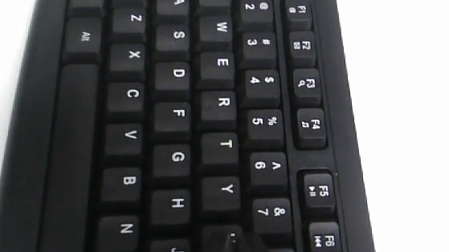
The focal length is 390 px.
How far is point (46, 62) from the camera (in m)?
0.173
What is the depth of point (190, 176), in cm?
15.4
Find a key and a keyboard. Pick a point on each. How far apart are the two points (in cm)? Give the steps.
Key: at (119, 231), depth ≈ 14.6 cm
Keyboard: at (179, 118), depth ≈ 16.1 cm
Difference in the image plane ≈ 4.8 cm
Depth difference = 16.1 - 14.6 = 1.5 cm
Distance = √(difference in the image plane² + depth difference²) = √(4.8² + 1.5²) = 5.0 cm
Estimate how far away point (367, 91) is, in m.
0.196
